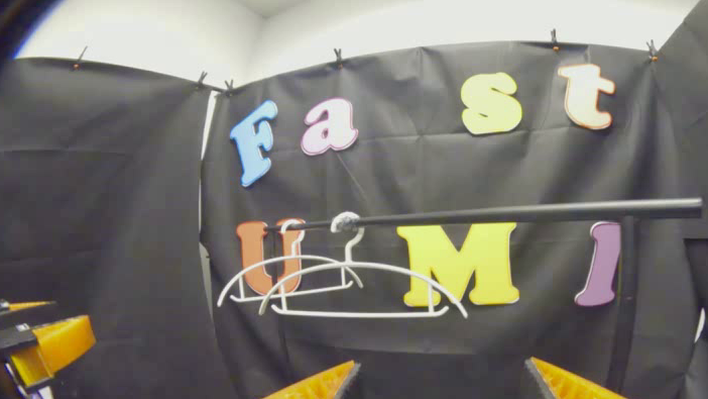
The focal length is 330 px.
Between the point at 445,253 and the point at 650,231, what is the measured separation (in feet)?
2.139

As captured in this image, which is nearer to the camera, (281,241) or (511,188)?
(511,188)

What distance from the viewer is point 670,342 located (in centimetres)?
52.4

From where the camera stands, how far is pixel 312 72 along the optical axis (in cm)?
118.8

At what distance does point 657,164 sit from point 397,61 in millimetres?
983

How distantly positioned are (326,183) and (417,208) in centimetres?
32.7

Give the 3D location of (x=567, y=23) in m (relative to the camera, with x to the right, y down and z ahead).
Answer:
(0.766, -0.864, 0.919)

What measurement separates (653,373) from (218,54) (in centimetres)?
262.9

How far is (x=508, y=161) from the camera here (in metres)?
0.891

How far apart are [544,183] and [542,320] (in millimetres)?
475

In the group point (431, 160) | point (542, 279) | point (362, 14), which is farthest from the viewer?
point (362, 14)

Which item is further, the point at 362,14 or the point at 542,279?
the point at 362,14

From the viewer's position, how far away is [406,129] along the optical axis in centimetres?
103.6

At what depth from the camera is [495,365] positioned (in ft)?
2.579

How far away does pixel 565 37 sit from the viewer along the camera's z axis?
2.970ft

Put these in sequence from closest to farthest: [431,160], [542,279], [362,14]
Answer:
[542,279]
[431,160]
[362,14]

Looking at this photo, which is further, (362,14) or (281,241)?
(362,14)

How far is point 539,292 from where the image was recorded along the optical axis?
2.567 feet

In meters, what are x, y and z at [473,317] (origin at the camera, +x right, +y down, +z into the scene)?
(0.339, 0.392, 0.836)

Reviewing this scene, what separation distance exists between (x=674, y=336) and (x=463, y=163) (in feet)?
3.105

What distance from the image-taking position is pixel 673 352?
507mm

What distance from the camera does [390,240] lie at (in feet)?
3.171

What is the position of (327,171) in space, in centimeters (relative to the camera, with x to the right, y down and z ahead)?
(-9.3, -10.9, 109.5)
